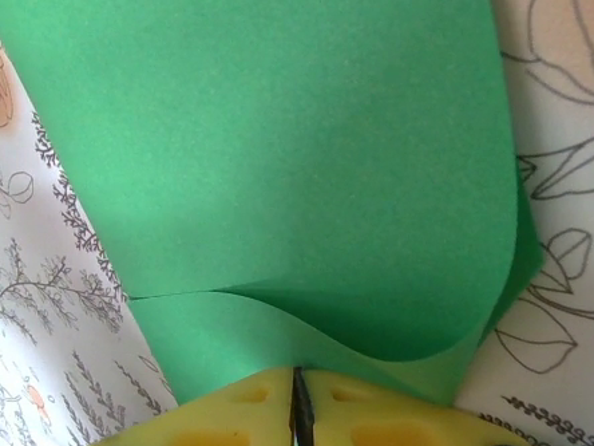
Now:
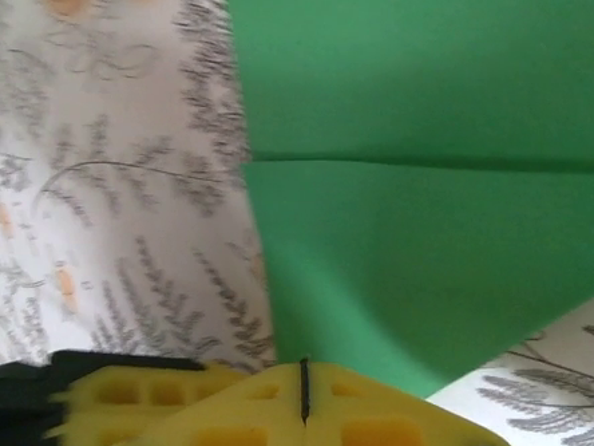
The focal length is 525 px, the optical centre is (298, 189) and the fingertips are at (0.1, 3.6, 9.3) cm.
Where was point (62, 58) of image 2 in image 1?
out of view
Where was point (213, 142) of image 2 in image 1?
[98, 260]
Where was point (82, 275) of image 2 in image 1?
[45, 389]
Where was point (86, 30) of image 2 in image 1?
out of view
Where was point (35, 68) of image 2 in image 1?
out of view
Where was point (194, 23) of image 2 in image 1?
[49, 148]
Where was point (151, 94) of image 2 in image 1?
[40, 217]
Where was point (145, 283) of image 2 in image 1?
[91, 395]
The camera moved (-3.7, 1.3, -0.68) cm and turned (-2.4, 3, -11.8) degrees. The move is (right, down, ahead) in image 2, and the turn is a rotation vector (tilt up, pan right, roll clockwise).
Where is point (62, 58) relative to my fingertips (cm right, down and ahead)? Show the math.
Same point in image 1: out of view, so can't triangulate
Depth by eye ≈ 17.4 cm
Right of the camera = (x - centre x) · depth / focal length = (62 - 298) · 17.4 / 525 = -7.8 cm
Down from the camera = (y - centre y) · depth / focal length = (58 - 189) · 17.4 / 525 = -4.3 cm
From the fingertips = (right, down, depth) - fingertips = (-7.8, -4.3, 17.4) - (0.1, 3.6, 9.3) = (-7.9, -7.9, 8.1) cm
Is that point where the fingertips would close? no
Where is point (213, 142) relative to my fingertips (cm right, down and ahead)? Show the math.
Same point in image 1: (98, 260)
Lens distortion: small
Without the rotation = (98, 260) rotated by (2.4, -3, 11.8) degrees = (58, 193)
Disparity in x = 58 - 213 = -155 px
Pixels from centre = 58 - 298 = -240 px
Depth = (focal length · move right - pixels from centre · move ahead) / disparity = (525 · (-3.7) - (-240) · (-0.68)) / (-155) = (-1942.5 - 163.2) / (-155) = -2105.7 / (-155) = 13.6 cm
Right of the camera = (x - centre x) · depth / focal length = (213 - 298) · 13.6 / 525 = -2.2 cm
Down from the camera = (y - centre y) · depth / focal length = (142 - 189) · 13.6 / 525 = -1.2 cm
From the fingertips = (right, down, depth) - fingertips = (-2.2, -1.2, 13.6) - (0.1, 3.6, 9.3) = (-2.3, -4.8, 4.3) cm
Is that point where the fingertips would close? no
